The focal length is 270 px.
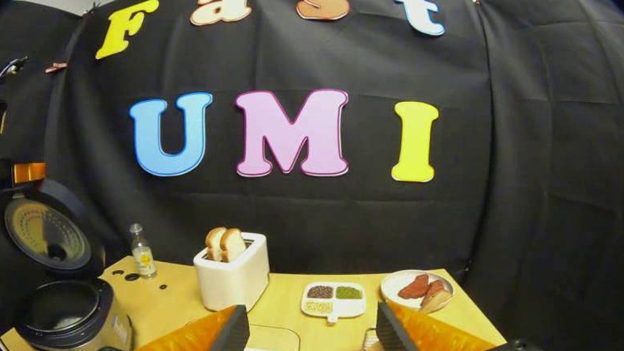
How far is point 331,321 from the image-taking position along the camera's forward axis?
49.3cm

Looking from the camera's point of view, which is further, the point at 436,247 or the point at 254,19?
the point at 436,247

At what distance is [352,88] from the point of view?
844 millimetres

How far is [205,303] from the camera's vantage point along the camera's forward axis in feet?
1.738

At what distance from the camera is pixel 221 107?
81.4 centimetres

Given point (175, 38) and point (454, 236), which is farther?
point (454, 236)

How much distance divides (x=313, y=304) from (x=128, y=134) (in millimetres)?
936

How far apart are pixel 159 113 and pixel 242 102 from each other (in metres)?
0.320

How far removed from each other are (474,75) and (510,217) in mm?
689

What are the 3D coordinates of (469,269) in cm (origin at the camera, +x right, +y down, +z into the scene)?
(69.4, 45.4, 91.5)

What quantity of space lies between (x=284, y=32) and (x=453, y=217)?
3.350 ft

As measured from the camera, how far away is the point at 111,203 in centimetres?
83.0

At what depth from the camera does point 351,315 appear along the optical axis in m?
0.517

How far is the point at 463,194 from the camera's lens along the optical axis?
0.910 m

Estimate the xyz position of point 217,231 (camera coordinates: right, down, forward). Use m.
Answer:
(-0.228, 0.149, 0.577)

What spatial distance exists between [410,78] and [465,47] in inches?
16.08

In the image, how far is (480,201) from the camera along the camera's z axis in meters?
0.920

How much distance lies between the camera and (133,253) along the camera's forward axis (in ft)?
2.052

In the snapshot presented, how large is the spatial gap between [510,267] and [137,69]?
1.722 m

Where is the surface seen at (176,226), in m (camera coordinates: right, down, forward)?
(-0.494, 0.201, 0.836)
